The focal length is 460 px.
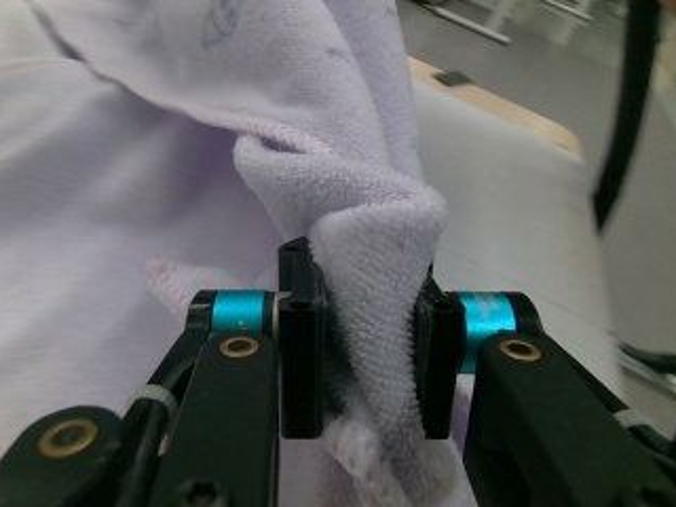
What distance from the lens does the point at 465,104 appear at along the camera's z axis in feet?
1.237

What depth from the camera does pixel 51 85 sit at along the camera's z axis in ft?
0.642

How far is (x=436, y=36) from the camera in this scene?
7.750 ft

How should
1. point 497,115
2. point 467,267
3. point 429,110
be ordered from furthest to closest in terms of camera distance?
point 497,115
point 429,110
point 467,267

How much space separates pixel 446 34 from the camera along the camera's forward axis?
2.433 m

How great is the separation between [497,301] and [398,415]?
1.10 inches

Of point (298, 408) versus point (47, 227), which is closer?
point (298, 408)

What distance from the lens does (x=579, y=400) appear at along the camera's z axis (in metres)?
0.063

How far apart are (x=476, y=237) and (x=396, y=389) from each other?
0.578 feet

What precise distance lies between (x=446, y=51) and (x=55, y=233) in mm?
2374

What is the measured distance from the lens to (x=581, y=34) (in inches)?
113.19

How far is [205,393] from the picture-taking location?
0.060m

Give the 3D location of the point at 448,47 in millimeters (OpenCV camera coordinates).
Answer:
(537, -1010, 2282)

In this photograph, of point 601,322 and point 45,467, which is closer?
point 45,467

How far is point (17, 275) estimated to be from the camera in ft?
0.479

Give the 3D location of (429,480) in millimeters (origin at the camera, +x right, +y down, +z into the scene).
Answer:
(18, 44, 90)
